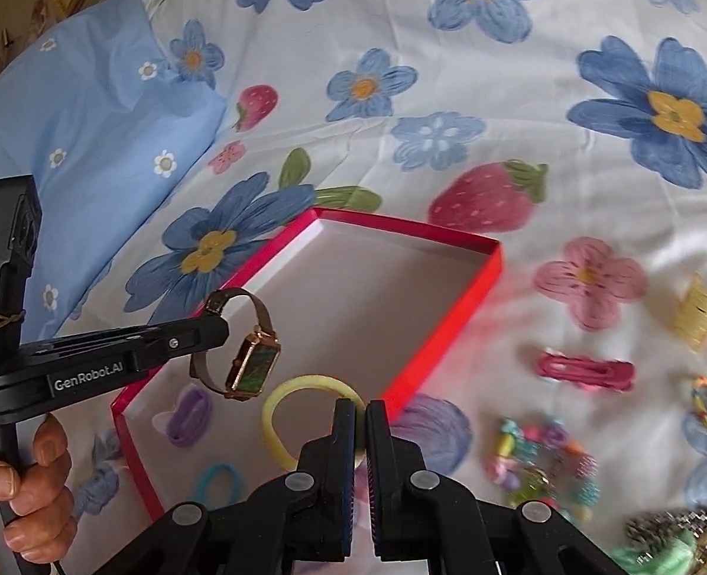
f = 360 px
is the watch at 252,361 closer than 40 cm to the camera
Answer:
Yes.
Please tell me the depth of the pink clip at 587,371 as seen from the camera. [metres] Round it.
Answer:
It's about 0.17 m away.
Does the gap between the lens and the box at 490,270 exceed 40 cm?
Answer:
No.
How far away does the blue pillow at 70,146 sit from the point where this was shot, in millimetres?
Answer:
I'd estimate 574 mm.
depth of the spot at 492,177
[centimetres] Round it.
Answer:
It's 33 cm away.
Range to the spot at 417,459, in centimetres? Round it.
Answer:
It's about 9 cm away.
